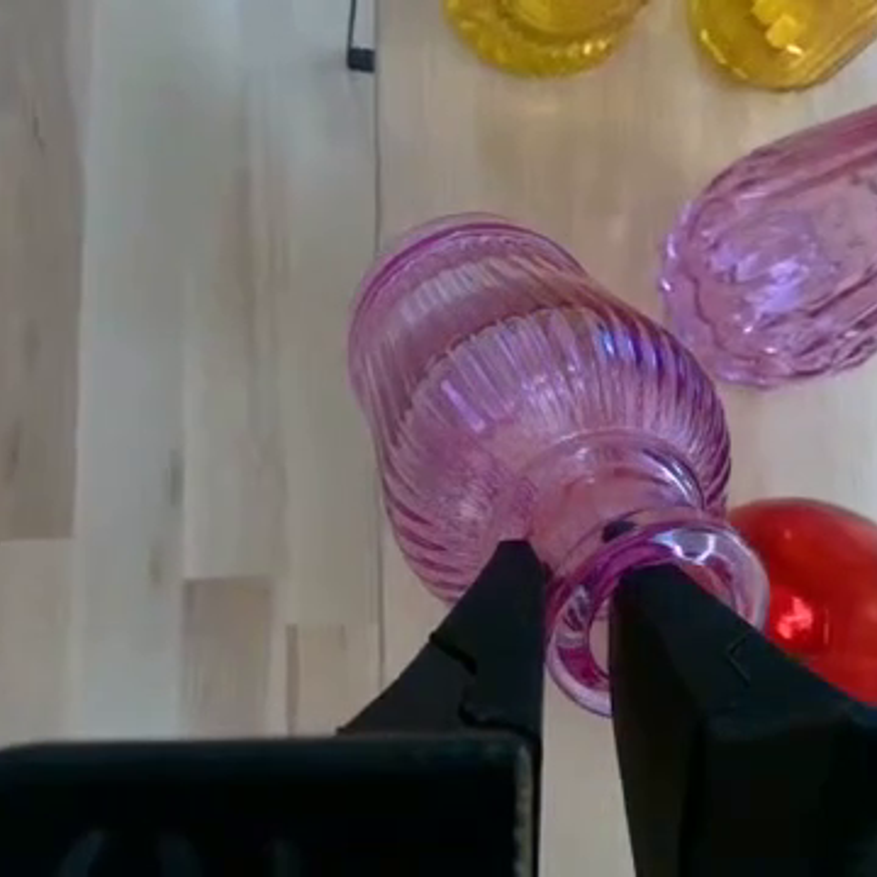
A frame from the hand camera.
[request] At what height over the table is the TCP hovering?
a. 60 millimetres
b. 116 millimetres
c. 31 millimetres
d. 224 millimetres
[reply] b
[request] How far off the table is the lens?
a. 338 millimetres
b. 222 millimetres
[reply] b
